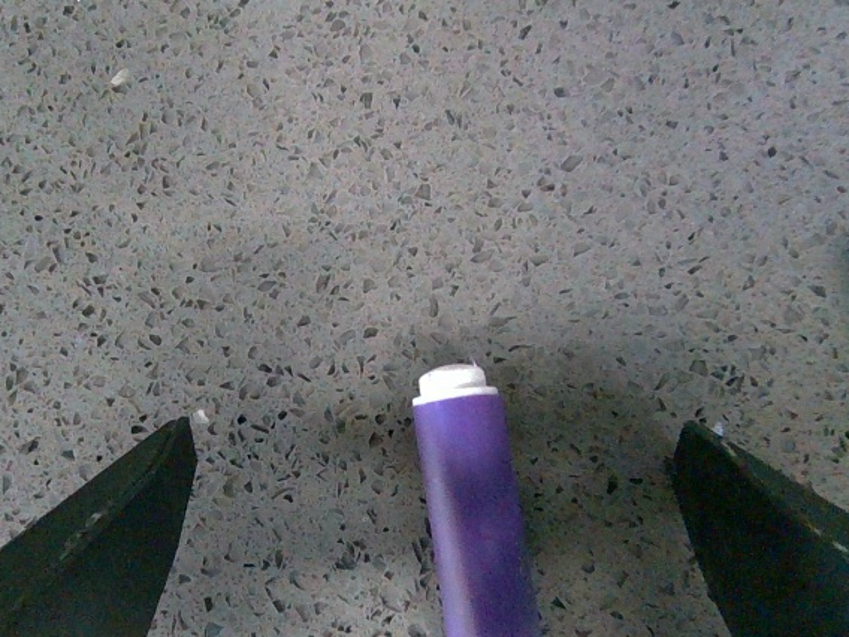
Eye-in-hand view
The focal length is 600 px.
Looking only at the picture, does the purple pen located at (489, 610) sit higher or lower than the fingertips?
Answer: lower
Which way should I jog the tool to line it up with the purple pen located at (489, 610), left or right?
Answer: right
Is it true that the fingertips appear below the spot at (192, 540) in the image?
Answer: no
